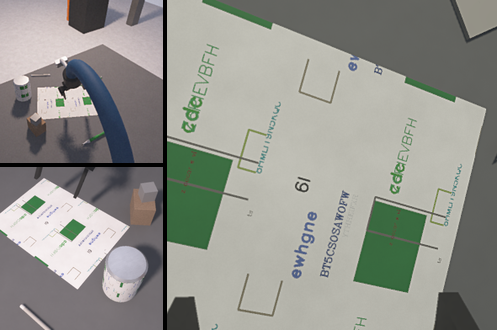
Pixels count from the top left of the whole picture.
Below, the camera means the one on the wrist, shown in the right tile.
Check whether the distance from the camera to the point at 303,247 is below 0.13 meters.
Nope.
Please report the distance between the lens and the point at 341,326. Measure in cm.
23.4 centimeters.
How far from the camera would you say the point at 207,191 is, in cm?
20.7 centimeters.
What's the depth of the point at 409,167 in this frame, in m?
0.252 meters.
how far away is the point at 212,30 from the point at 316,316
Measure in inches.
7.4 inches.
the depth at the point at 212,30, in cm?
20.9 centimeters.
